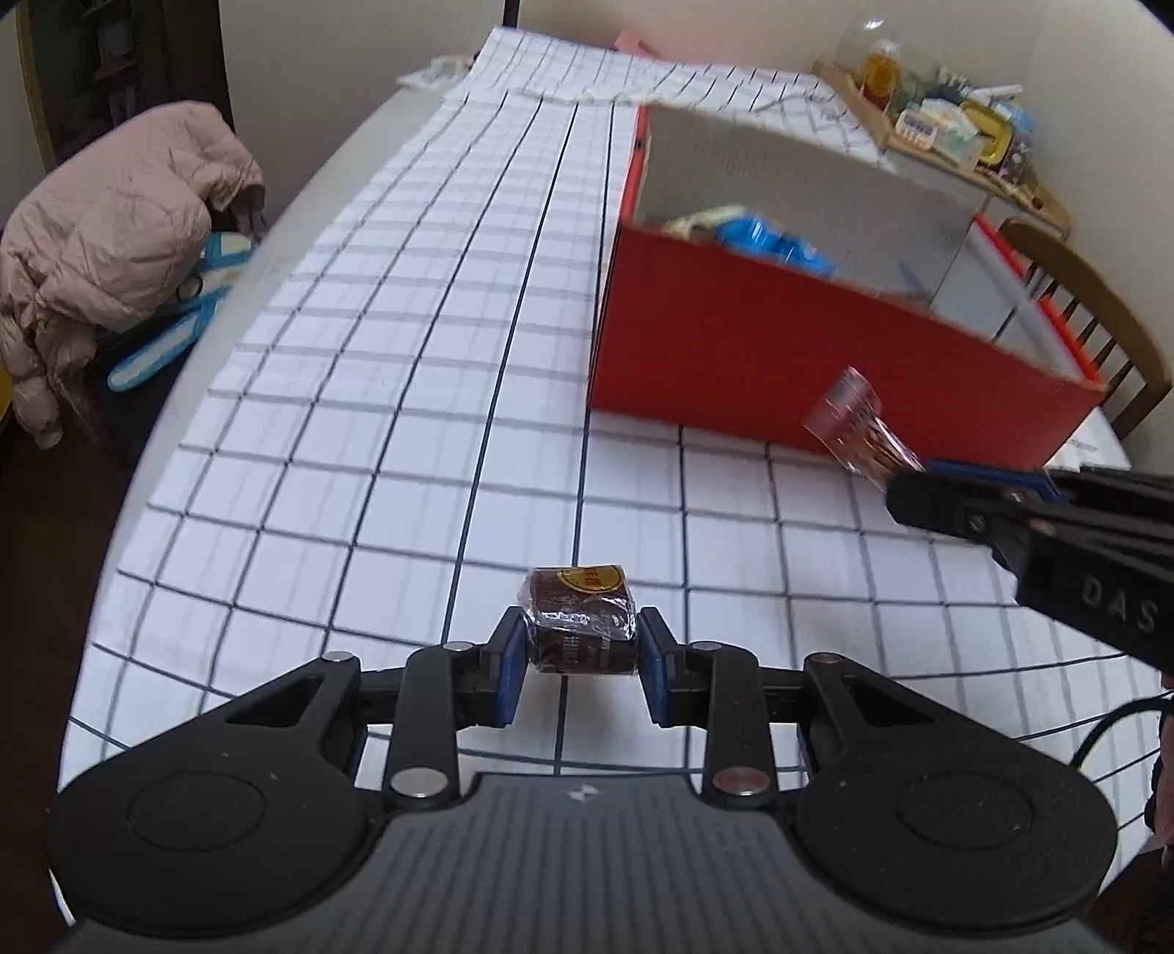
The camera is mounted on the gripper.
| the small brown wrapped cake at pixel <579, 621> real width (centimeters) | 2.8 |
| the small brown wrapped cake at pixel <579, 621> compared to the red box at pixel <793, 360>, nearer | small brown wrapped cake |
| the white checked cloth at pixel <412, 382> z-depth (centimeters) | 28.0 |
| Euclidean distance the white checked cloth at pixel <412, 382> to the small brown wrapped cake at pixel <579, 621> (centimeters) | 18.7 |
